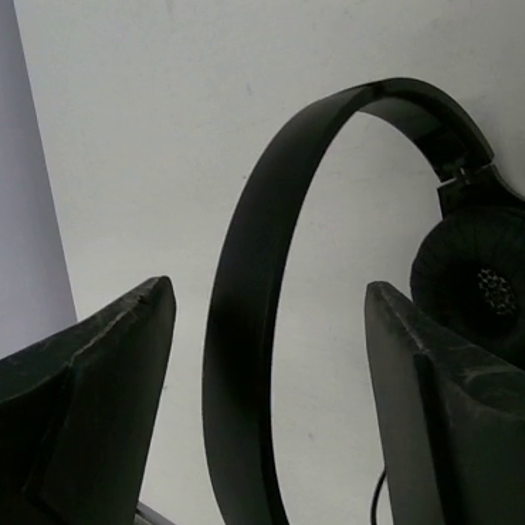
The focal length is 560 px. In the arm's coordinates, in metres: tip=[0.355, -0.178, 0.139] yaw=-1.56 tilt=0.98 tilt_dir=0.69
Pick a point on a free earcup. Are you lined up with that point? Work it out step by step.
Free earcup: pixel (498, 274)
Where the gripper would land if lowered vertically: (267, 292)
Error right in the image ≈ 0.024 m
Error up in the image ≈ -0.009 m (measured in the arm's xy plane; from this camera angle, the point appears above the landing spot)
Image right, in the arm's axes = (cos(yaw), sin(yaw)) = (cos(-1.56), sin(-1.56)) = (0.011, -1.000)
Image up, in the arm's axes = (-sin(yaw), cos(yaw)) = (1.000, 0.011)
Move = error right · image right + error up · image up = 0.024 · (0.011, -1.000) + (-0.009) · (1.000, 0.011) = (-0.009, -0.024) m
Goal = tip + move = (0.355, -0.178) + (-0.009, -0.024) = (0.346, -0.202) m
Distance to move = √((-0.009)² + (-0.024)²) = 0.026 m
Lined up (within 0.02 m)? 0.026 ≥ 0.02, so no
